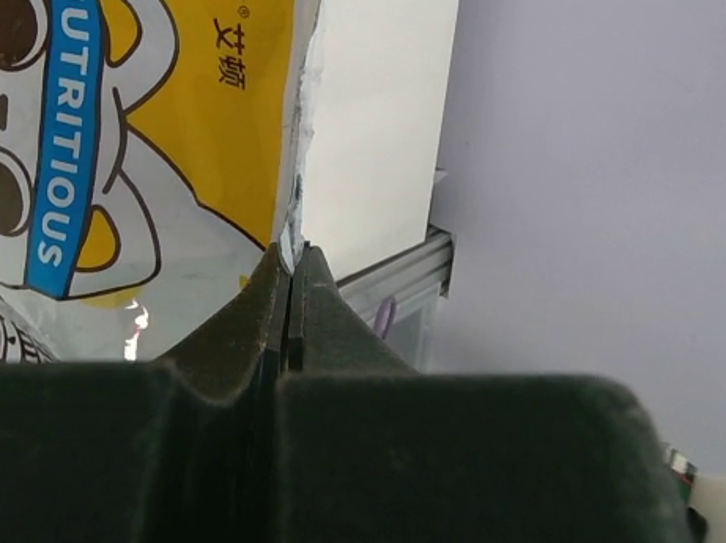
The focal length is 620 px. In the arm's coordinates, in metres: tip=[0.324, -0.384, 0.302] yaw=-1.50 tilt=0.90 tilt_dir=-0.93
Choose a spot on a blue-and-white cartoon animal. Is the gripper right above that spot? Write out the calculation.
Blue-and-white cartoon animal: pixel (19, 95)
Spot straight below the gripper: (241, 229)
Offset right in the picture ≈ -0.027 m
Offset up in the picture ≈ 0.030 m
Picture right, in the arm's axes = (cos(yaw), sin(yaw)) = (cos(-1.50), sin(-1.50)) = (0.071, -0.997)
Picture up, in the arm's axes = (-sin(yaw), cos(yaw)) = (0.997, 0.071)
Move = offset right · picture right + offset up · picture up = -0.027 · (0.071, -0.997) + 0.030 · (0.997, 0.071) = (0.028, 0.029) m
Goal = tip + move = (0.324, -0.384) + (0.028, 0.029) = (0.352, -0.355) m
Distance to move = √(0.028² + 0.029²) = 0.040 m
Lined up (within 0.02 m)? 0.040 ≥ 0.02, so no
